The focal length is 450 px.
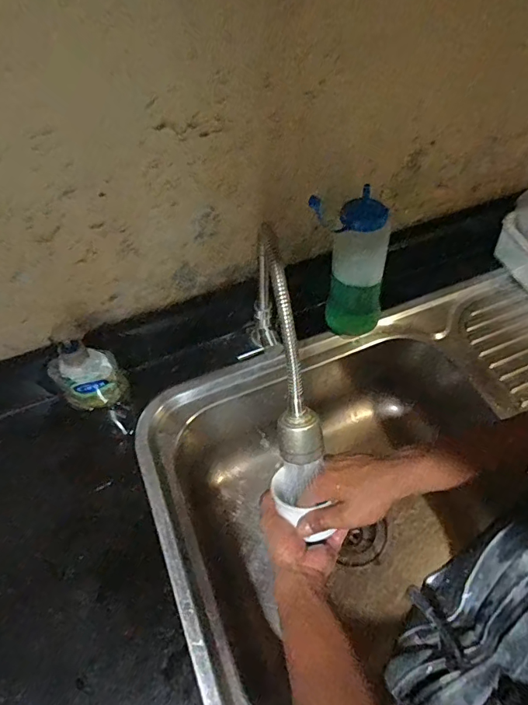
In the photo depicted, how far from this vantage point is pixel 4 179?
43.3 centimetres

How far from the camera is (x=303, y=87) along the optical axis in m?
0.483

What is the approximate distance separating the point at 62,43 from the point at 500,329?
685mm

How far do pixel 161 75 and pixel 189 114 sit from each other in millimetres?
45

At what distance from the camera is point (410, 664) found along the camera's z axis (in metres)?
0.274

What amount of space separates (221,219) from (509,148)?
46.4 centimetres

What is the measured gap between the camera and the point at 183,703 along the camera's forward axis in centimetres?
46.2

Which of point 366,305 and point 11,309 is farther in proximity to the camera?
point 366,305

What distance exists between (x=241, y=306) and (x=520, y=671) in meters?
0.539

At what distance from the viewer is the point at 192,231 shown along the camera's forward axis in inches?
22.50

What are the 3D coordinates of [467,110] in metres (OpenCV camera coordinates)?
(0.276, -0.327, 0.597)

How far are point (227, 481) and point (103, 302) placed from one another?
357mm

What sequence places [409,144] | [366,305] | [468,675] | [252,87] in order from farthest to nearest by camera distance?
[366,305] → [409,144] → [252,87] → [468,675]

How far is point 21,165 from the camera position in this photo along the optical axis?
428 millimetres

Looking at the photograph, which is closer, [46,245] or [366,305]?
[46,245]

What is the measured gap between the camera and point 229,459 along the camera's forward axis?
772 mm

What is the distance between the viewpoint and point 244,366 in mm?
686

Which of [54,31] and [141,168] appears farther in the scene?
[141,168]

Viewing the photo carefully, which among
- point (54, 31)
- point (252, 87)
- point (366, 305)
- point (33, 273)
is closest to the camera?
point (54, 31)

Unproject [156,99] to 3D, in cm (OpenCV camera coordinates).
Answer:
(-10.3, -24.3, 42.7)

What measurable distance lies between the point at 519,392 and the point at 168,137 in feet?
1.908

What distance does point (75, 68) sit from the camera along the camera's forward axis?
1.265ft

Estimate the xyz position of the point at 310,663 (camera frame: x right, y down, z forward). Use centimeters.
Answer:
(4.0, 26.8, 39.4)
